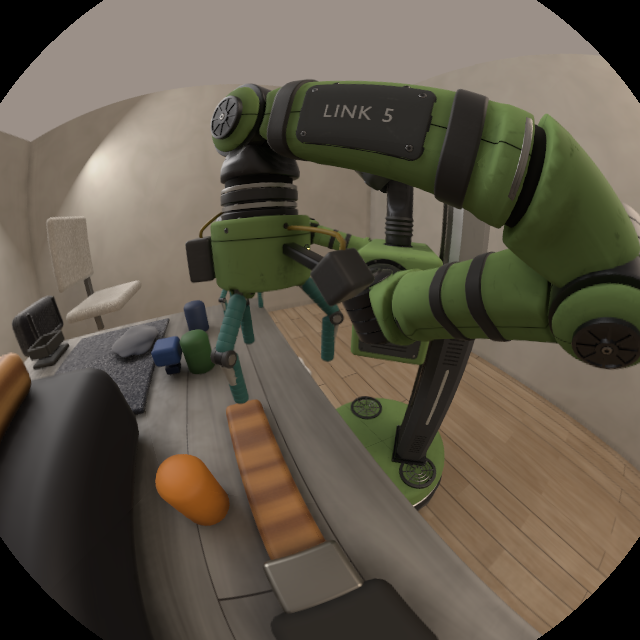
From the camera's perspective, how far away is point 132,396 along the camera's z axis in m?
0.272

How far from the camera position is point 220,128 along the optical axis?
0.118 metres

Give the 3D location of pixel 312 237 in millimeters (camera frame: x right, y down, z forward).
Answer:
(-24, -264, 714)

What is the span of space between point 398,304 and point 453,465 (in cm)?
106.7

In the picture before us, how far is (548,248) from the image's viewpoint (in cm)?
6.7

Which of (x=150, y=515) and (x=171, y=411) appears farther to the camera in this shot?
(x=171, y=411)

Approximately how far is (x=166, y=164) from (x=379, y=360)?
249.6cm

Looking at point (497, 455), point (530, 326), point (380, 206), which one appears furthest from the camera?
point (380, 206)

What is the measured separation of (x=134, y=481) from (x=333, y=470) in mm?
234

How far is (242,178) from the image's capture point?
138 millimetres

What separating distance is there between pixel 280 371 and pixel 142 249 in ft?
7.100

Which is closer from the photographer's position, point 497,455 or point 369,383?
point 497,455

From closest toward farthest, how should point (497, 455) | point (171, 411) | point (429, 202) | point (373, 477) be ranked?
point (373, 477)
point (171, 411)
point (497, 455)
point (429, 202)

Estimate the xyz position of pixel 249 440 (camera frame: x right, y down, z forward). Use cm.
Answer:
(-7.8, 13.3, 22.5)

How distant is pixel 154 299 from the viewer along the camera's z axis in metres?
1.876

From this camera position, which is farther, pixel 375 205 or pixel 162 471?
pixel 375 205

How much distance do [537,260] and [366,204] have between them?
2.776 m

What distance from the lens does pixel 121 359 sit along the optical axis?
14.08 inches

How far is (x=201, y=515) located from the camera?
130 mm

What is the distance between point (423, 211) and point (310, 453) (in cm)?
221.1

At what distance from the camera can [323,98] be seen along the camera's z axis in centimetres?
8.6

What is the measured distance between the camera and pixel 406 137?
0.077 meters

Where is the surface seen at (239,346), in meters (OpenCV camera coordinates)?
(-0.159, 0.052, 0.439)
